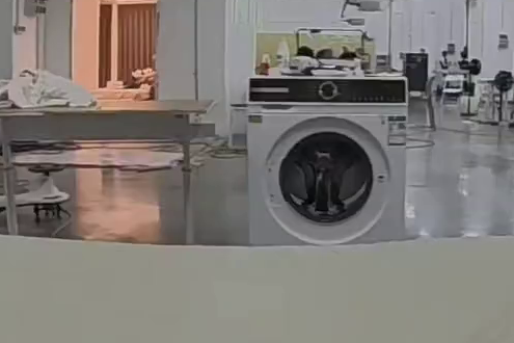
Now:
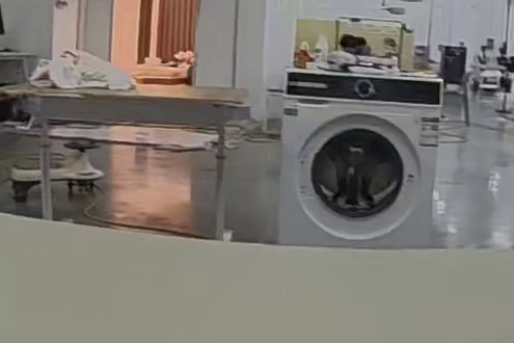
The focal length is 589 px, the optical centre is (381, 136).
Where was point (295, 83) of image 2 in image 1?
[258, 90]
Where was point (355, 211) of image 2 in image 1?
[326, 217]
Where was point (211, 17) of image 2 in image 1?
[170, 35]
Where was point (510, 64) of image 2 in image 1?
[472, 68]
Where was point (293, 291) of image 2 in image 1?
[270, 289]
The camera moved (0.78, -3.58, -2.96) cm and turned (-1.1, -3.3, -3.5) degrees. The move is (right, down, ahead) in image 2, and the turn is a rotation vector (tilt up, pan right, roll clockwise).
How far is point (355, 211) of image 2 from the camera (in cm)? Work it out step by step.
Same point in image 1: (326, 217)
Lens distortion: small
Corrected for the turn = (326, 217) rotated by (1.1, 3.3, 3.5) degrees = (356, 203)
Disparity in y = 203 - 211 = -8 px, too small to triangulate
Depth by eye ≈ 227.9 cm
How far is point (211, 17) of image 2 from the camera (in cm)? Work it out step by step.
Same point in image 1: (170, 35)
Lens distortion: too large to triangulate
Depth by eye ≈ 678.4 cm
